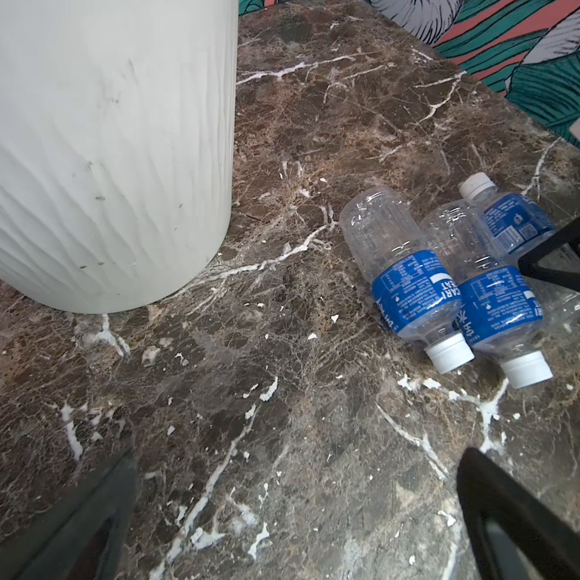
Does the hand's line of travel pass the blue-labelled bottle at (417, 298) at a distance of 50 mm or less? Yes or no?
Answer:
No.
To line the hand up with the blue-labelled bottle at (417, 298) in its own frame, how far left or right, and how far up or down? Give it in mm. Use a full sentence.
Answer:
The gripper should go 101 mm to the right and 42 mm down.
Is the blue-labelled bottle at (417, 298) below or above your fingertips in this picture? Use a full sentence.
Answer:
In the picture, the blue-labelled bottle at (417, 298) is above the fingertips.
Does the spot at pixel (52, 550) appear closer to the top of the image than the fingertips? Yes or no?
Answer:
No.
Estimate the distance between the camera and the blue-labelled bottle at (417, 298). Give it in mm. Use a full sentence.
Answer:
The blue-labelled bottle at (417, 298) lies at roughly 260 mm from the camera.
